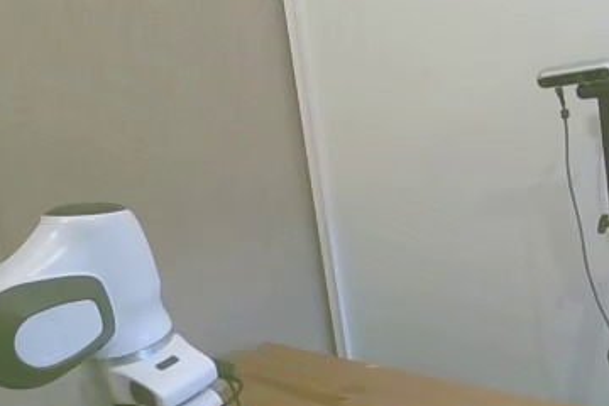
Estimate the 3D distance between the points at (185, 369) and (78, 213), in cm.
16.3
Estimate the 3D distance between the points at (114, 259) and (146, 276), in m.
0.035
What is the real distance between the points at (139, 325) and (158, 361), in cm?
3.7
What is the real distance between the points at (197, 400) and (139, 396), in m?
0.050
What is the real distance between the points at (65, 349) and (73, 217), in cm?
11.1
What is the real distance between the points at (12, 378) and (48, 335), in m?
0.041
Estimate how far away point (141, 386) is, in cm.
58.2
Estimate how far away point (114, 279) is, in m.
0.571
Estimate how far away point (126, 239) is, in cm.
57.7
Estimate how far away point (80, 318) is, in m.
0.534
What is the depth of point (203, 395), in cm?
60.4
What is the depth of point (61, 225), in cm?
55.3
